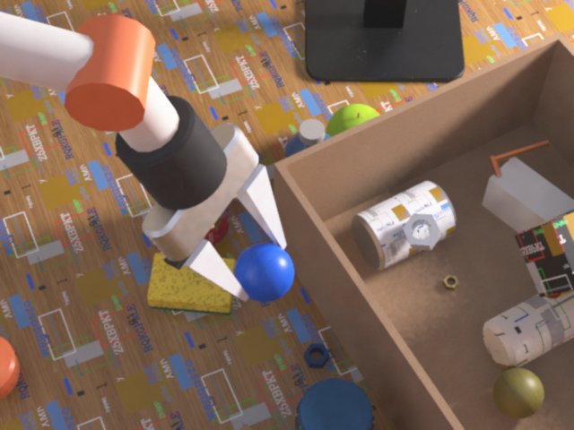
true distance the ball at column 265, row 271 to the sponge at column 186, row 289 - 1.1 ft
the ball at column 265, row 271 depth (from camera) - 3.5 ft
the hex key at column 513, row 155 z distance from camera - 4.6 ft
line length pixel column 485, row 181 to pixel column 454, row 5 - 1.0 ft
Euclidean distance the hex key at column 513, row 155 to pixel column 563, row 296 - 0.6 ft
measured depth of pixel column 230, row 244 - 4.7 ft
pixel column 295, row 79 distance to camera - 5.1 ft
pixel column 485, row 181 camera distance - 4.9 ft
